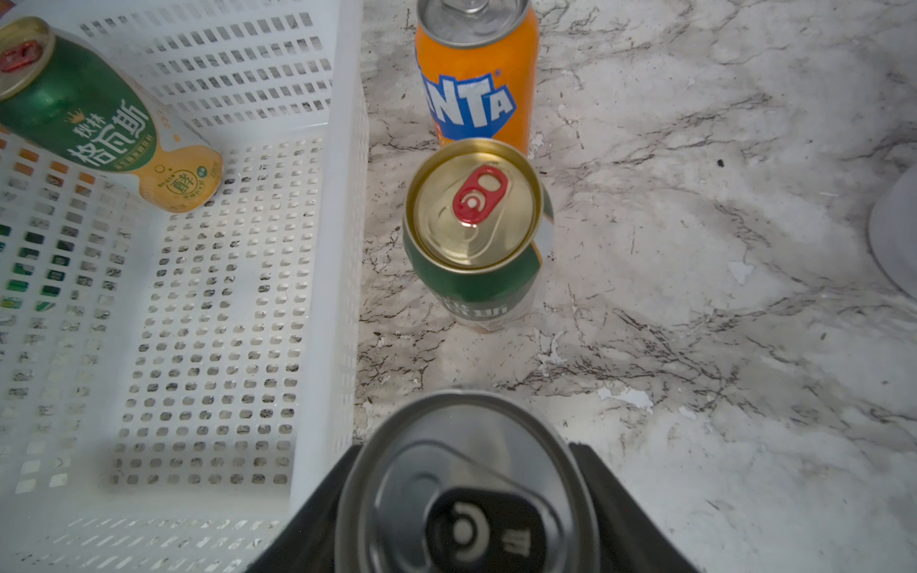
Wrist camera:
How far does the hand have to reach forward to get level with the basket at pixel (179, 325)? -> 0.146 metres.
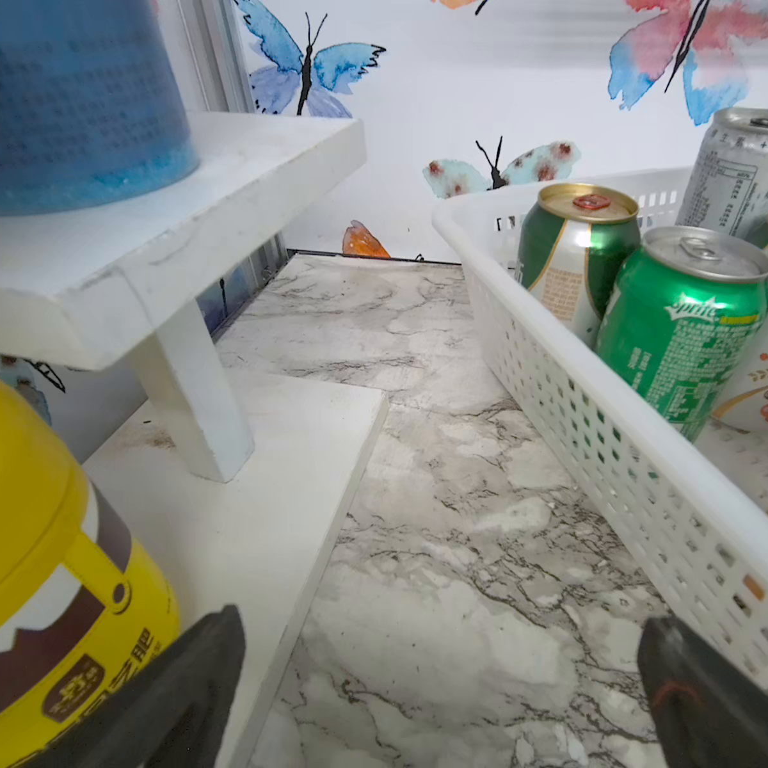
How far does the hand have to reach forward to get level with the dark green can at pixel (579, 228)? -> 0.169 metres.
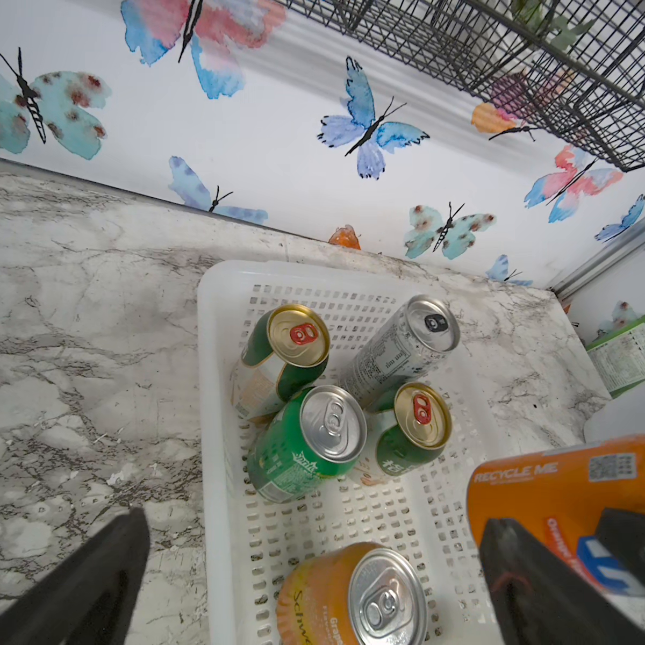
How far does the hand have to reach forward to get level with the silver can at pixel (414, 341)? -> 0.194 metres.
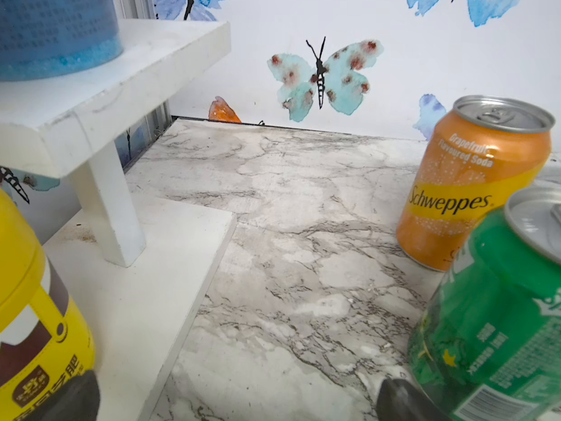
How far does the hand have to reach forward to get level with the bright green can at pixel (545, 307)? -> 0.022 metres.
